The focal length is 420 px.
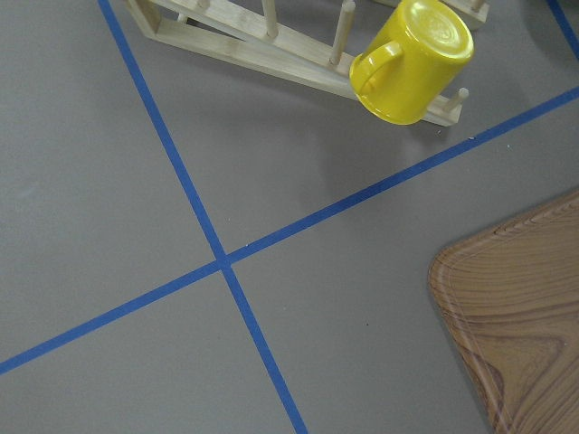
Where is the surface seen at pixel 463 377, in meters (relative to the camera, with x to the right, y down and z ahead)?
(0.160, 0.146, 0.384)

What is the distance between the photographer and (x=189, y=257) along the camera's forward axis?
1.296ft

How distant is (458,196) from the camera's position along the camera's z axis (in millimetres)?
398

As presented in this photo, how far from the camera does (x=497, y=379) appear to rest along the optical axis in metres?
0.37

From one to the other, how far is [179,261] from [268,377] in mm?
135

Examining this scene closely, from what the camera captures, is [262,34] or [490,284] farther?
[490,284]

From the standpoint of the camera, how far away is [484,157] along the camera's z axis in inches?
15.77

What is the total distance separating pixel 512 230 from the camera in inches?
15.03

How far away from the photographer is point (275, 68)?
15.49 inches

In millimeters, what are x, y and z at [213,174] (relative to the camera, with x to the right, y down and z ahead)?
(-73, -43, 401)

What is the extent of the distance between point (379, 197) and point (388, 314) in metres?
0.11

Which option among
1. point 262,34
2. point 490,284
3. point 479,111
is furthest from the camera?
point 479,111

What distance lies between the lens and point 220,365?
15.23 inches

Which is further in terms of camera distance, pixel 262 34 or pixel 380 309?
pixel 380 309

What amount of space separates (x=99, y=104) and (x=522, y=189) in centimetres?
41.4

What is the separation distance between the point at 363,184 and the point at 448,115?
0.10m

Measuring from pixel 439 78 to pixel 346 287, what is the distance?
0.20m

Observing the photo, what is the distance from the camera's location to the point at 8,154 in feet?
1.32

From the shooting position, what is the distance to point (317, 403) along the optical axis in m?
0.38

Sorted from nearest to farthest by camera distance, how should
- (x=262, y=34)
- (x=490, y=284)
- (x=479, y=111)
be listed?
(x=262, y=34), (x=490, y=284), (x=479, y=111)

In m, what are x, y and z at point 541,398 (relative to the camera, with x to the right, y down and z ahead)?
(0.223, 0.159, 0.370)

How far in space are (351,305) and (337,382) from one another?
71 millimetres
